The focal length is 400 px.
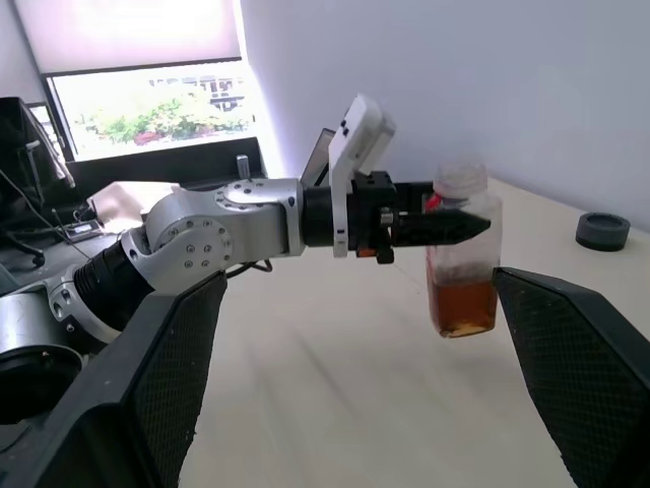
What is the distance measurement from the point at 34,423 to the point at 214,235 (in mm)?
161

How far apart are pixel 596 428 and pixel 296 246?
9.94 inches

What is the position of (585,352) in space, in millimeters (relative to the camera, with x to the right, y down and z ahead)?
(46, 19, 69)

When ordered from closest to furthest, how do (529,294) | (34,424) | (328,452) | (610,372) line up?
(610,372) → (529,294) → (34,424) → (328,452)

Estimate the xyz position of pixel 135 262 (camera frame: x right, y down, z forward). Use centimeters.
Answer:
(-12.1, 1.2, 26.6)

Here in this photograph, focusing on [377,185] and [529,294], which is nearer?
[529,294]

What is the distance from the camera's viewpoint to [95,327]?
27.1 cm

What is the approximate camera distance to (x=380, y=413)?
367 millimetres

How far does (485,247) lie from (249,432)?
256 millimetres

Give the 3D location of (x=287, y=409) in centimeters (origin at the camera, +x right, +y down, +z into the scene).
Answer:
(-2.9, 15.5, 37.9)

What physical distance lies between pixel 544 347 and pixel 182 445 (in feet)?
0.24

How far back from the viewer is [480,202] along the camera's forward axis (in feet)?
0.97

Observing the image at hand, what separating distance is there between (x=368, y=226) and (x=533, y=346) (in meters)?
0.22

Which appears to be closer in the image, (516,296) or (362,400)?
(516,296)

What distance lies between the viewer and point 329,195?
306 mm

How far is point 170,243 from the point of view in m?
0.26

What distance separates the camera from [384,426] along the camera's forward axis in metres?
0.35

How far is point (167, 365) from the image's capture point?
6.8 cm

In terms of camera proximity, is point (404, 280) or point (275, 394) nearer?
point (275, 394)

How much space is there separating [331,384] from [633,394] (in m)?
0.36

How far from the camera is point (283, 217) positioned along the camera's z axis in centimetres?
29.8

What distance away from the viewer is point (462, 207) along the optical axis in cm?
29.6

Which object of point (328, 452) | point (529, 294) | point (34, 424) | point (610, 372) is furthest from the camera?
point (328, 452)
